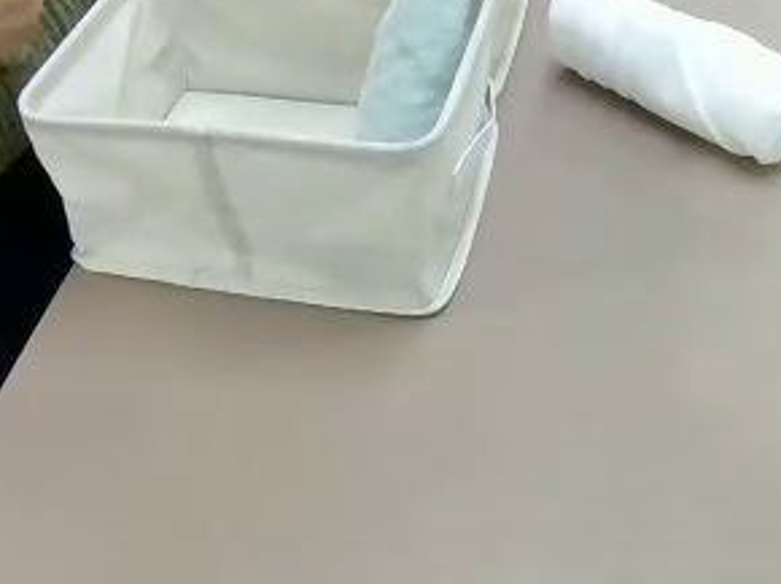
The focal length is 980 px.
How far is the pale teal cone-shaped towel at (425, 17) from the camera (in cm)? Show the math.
Actual span ≈ 5.3 cm
Edges: (389, 5), (466, 31)
Span in the image = √((466 - 389)² + (31 - 5)²) = 81 px
Depth = focal length · actual span / span in the image = 980 · 5.3 / 81 = 64.1 cm
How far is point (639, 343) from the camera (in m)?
0.622
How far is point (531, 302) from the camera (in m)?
0.642
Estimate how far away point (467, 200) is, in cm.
64.4
